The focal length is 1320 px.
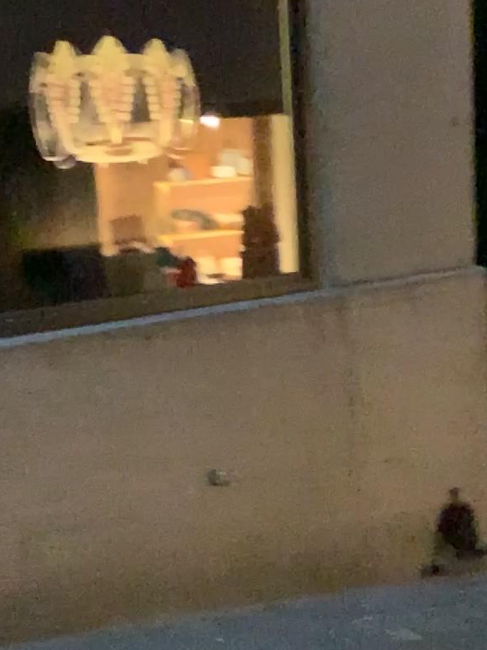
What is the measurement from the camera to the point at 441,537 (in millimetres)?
4417

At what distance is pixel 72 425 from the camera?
3.69 metres

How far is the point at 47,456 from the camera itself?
3658mm

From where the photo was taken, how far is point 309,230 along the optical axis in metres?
4.05

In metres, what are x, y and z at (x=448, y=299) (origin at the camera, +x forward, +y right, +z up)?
(4.31, 0.67, 0.08)

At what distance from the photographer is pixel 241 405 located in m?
3.96

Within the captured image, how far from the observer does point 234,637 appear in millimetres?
3823

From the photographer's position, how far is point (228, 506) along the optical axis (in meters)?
3.98

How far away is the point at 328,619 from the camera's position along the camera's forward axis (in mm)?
4002

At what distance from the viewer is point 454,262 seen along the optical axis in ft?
14.1
